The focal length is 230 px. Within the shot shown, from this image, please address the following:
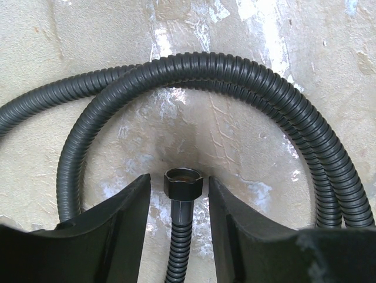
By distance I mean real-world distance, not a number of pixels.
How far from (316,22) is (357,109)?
0.055 metres

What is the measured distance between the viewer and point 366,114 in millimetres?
132

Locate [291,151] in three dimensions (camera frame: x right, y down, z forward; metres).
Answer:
(0.062, 0.005, 0.142)

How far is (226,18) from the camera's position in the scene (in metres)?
0.126

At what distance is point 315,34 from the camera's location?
12.4 cm

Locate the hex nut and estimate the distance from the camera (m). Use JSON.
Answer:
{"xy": [185, 184], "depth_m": 0.130}

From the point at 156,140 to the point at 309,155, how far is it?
93 millimetres

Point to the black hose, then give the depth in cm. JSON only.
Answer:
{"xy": [235, 73], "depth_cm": 11.0}

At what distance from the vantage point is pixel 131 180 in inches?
6.16

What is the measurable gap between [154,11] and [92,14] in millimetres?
36

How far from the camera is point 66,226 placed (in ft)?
0.232

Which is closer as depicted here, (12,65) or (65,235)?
(65,235)

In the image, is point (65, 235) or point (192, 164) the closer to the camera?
point (65, 235)

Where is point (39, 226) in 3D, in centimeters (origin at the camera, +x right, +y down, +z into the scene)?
(-11.7, 6.4, 17.4)

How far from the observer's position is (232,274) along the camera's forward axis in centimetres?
6.6

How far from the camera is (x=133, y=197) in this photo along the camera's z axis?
0.340 feet

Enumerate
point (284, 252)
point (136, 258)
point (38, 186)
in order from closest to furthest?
point (284, 252)
point (136, 258)
point (38, 186)

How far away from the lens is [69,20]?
0.133 meters
